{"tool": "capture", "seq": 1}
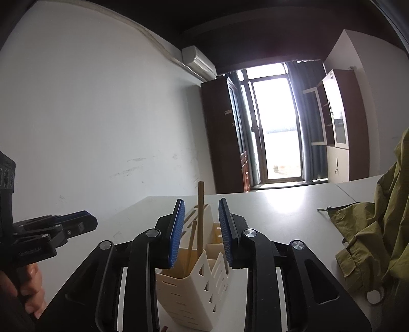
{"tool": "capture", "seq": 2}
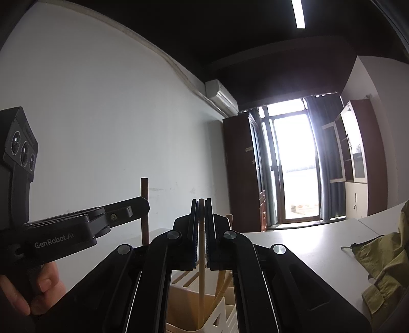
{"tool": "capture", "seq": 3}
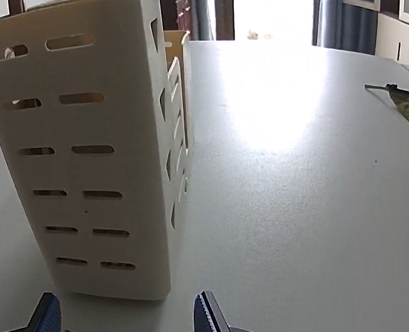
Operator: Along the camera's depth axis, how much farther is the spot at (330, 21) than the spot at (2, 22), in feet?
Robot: 9 feet
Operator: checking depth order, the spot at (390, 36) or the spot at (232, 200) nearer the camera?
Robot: the spot at (232, 200)
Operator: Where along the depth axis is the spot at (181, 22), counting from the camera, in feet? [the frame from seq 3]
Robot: 7 feet
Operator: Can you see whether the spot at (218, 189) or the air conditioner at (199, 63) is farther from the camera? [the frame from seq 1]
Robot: the spot at (218, 189)
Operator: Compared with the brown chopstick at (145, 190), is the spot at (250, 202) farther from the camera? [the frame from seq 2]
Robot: yes
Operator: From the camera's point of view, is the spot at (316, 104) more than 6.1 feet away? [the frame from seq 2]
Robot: yes
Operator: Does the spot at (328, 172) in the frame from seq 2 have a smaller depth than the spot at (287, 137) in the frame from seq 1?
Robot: yes
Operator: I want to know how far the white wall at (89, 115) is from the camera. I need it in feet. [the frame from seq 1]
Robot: 2 feet
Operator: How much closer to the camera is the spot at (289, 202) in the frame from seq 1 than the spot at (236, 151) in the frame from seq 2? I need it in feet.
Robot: 5 feet
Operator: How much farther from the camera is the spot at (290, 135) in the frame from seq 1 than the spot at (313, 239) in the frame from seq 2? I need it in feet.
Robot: 8 feet
